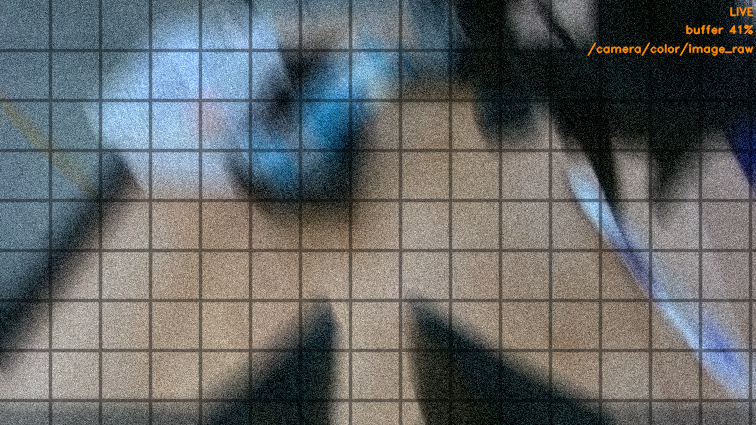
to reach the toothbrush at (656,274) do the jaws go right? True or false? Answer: True
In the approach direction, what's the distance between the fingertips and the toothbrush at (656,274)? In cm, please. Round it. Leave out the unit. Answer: 18
